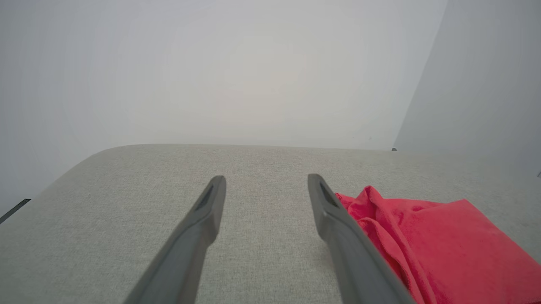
Camera-to-point (314, 141) range? Roughly is fine.
Answer:
72 cm
What distance separates point (300, 20) from the camera? Roughly is fine.
Answer:
54 cm
What is the depth value of point (359, 183)? Roughly is fine.
Answer:
35 cm
